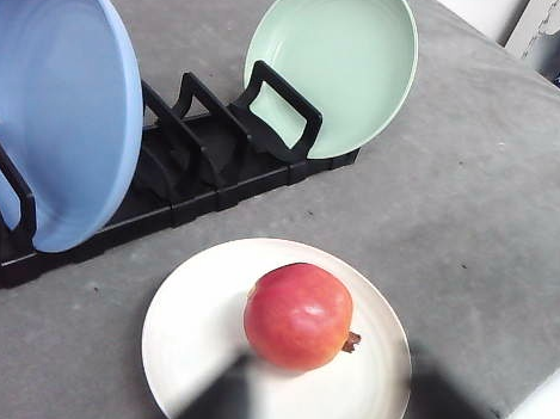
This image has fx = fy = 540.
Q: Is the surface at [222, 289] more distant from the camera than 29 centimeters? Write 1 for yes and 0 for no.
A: 1
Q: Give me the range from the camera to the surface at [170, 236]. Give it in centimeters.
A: Estimated at 48.4 centimeters.
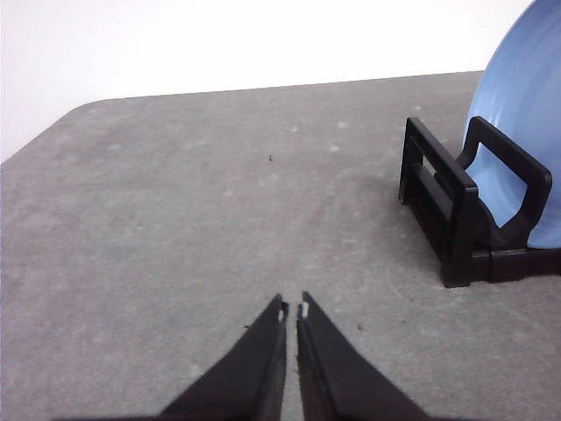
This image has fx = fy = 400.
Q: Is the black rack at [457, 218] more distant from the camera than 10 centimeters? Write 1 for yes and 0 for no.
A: 1
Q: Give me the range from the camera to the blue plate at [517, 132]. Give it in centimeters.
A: Estimated at 33.7 centimeters.
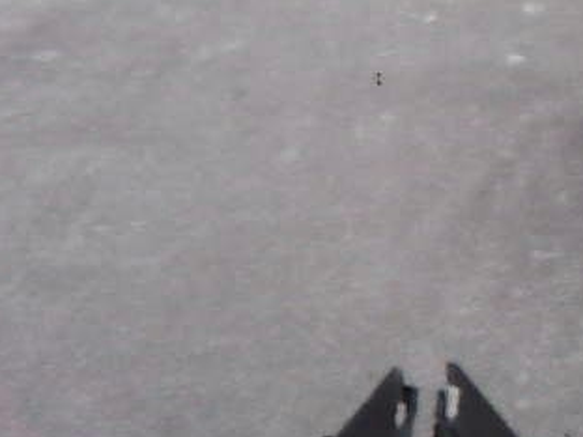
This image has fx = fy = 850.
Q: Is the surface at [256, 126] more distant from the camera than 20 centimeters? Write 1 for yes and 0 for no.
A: 1
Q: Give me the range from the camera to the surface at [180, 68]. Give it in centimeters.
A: Estimated at 50.5 centimeters.
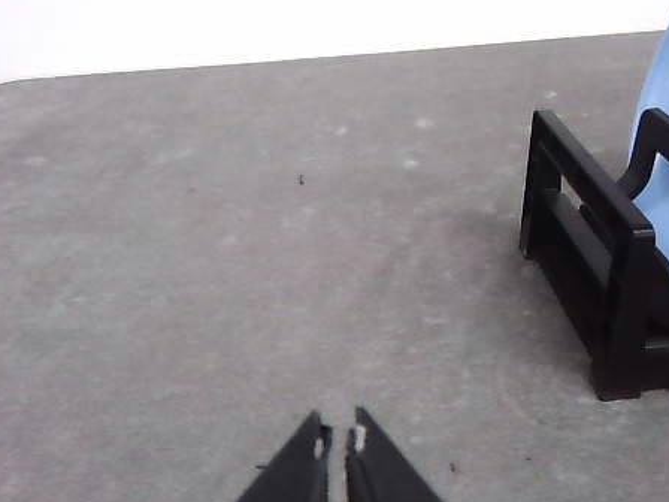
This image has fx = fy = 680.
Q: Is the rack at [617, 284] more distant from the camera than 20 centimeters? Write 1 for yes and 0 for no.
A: 1
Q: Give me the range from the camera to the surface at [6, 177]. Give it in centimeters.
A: Estimated at 50.1 centimeters.
